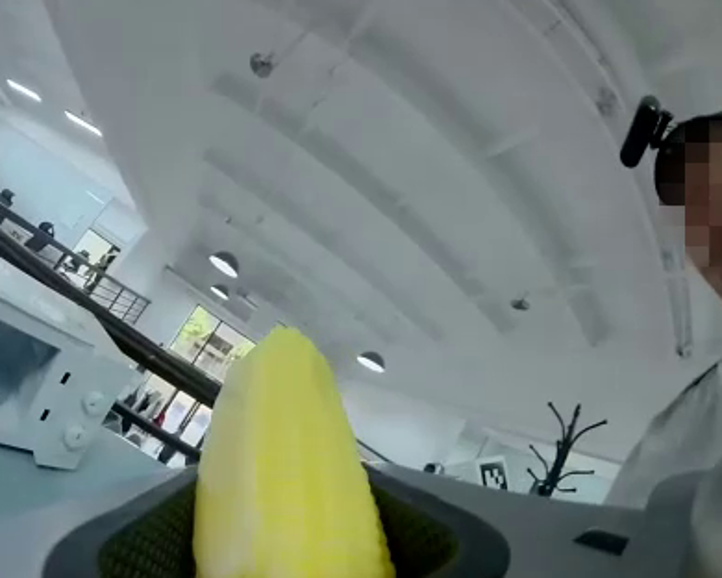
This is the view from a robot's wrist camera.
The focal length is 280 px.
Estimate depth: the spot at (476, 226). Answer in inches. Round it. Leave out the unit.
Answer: 127
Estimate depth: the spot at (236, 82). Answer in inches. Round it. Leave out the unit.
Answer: 107
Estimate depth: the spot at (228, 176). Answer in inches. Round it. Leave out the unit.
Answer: 155
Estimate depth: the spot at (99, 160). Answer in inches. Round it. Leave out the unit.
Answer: 142
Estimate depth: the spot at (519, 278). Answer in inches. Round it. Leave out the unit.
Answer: 137
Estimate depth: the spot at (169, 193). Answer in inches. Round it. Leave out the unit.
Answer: 146
